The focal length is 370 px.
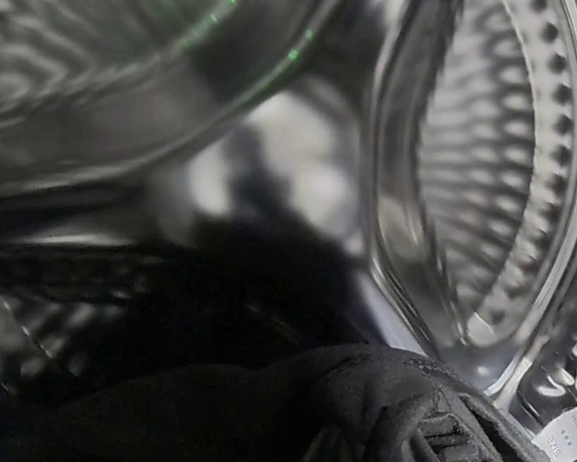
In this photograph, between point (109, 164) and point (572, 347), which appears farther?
point (572, 347)

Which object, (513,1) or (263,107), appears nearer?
(263,107)

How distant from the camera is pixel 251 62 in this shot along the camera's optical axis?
0.478 ft

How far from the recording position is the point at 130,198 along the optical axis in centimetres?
16.5

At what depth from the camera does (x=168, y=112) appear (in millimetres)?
152

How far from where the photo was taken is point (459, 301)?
22.1cm

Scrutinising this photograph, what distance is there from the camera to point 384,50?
0.493 feet

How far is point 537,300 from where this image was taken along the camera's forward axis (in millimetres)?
250

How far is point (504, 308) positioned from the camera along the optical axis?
0.244 meters

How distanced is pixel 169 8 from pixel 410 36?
0.357ft

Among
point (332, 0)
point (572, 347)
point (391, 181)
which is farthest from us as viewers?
point (572, 347)

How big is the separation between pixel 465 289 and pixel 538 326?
101mm

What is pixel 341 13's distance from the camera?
0.474 feet

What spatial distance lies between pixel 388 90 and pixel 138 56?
0.363 feet

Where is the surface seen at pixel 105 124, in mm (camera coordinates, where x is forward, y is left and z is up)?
(156, 82, 46)

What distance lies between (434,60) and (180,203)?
0.138 m

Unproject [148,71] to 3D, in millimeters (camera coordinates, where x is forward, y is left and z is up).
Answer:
(150, 62, 67)
